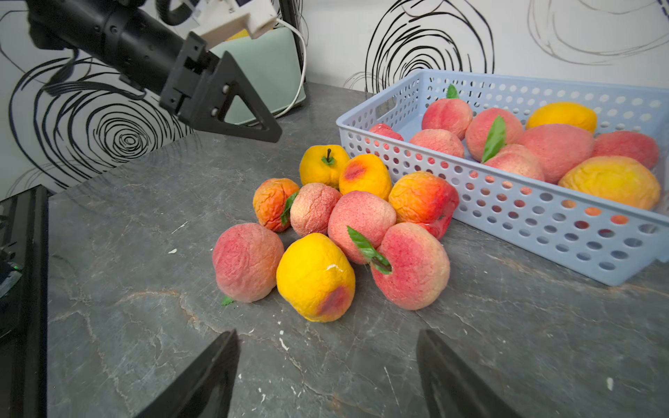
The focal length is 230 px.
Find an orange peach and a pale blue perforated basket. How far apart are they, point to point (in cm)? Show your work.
Orange peach: at (423, 199), depth: about 23.0 cm
Pale blue perforated basket: at (605, 238), depth: about 19.0 cm
Difference across the image: about 13.5 cm
Depth difference = 23.0 - 19.0 = 4.0 cm
Total distance = sqrt(difference across the image^2 + depth difference^2) = sqrt(13.5^2 + 4.0^2) = 14.1 cm
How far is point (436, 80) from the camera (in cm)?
44.1
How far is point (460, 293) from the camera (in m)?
0.225
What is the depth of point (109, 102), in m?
0.536
